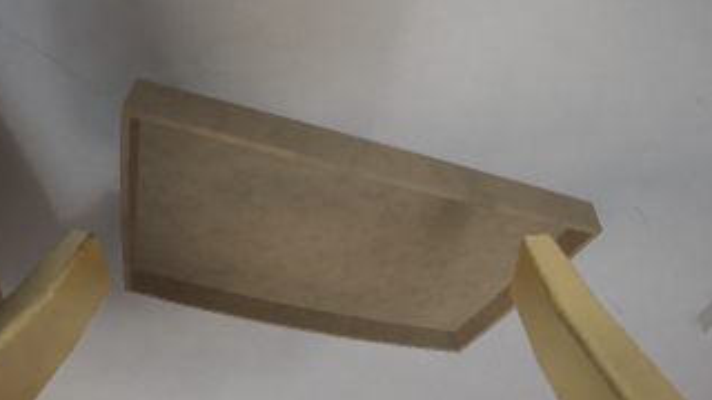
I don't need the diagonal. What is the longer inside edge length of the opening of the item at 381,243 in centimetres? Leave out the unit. 11.7
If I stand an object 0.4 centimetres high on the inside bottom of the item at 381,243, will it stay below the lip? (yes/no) yes
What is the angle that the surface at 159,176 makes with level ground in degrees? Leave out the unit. 0
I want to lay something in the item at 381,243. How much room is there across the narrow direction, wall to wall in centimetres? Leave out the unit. 7.6
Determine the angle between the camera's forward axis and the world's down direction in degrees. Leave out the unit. 49
